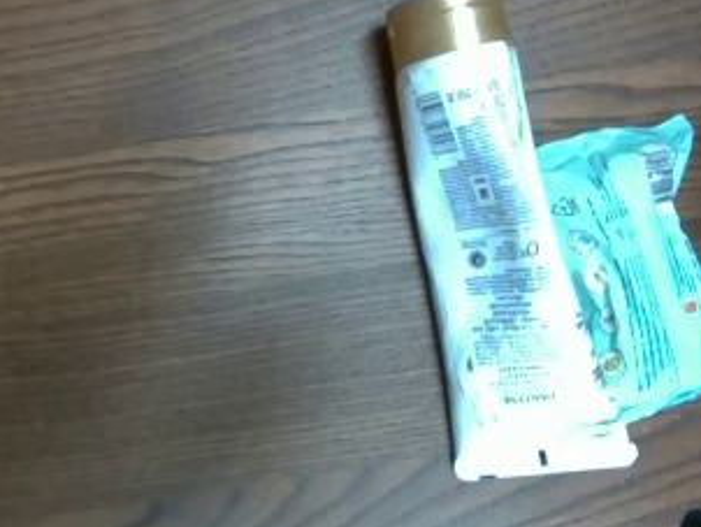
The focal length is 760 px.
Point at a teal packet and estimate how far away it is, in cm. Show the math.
Pixel: (667, 349)
Edges: (611, 129), (679, 402)
Apparent span = sqrt((679 - 611)^2 + (402 - 129)^2) = 281 px
Actual span ≈ 12.2 cm
Distance = focal length * actual span / apparent span = 760 * 12.2 / 281 = 33.0 cm
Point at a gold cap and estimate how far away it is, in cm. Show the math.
Pixel: (446, 19)
Edges: (389, 38), (503, 4)
Apparent span = sqrt((503 - 389)^2 + (38 - 4)^2) = 119 px
Actual span ≈ 4.6 cm
Distance = focal length * actual span / apparent span = 760 * 4.6 / 119 = 29.4 cm
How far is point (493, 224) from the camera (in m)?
0.307
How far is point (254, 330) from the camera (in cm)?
34.6
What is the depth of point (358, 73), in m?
0.338
